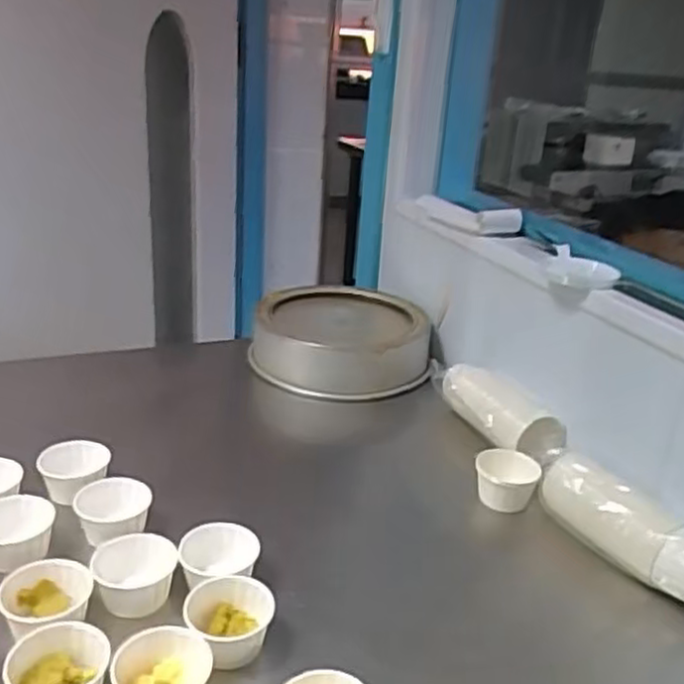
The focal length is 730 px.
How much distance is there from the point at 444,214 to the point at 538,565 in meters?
0.51

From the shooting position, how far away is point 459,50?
4.916ft

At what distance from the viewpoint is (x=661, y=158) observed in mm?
2290

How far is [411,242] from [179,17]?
103.7 centimetres

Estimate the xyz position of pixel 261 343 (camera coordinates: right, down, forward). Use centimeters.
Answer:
(-10.7, 0.2, 97.2)

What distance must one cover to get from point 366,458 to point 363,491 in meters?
0.05

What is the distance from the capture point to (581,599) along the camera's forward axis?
2.245ft

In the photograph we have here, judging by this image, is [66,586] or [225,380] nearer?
[66,586]

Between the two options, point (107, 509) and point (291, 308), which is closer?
point (107, 509)

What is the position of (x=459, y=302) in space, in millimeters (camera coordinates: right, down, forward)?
(166, -55, 1032)

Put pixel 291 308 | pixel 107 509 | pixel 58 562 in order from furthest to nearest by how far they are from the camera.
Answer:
pixel 291 308 > pixel 107 509 > pixel 58 562

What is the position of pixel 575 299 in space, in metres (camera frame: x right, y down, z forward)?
(0.255, -0.046, 0.799)

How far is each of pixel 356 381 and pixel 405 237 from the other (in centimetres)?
25.6

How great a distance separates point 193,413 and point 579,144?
162.4cm

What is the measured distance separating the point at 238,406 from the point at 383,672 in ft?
1.63

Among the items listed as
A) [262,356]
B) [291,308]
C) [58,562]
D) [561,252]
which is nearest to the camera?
[58,562]

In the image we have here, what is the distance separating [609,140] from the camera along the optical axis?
85.51 inches

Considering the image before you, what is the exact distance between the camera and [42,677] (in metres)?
0.51

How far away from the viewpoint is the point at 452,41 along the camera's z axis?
1450 millimetres

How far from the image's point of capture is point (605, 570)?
0.69 metres

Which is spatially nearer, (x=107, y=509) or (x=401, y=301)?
(x=107, y=509)

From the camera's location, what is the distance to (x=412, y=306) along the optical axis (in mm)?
1103

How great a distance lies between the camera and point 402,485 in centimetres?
100.0
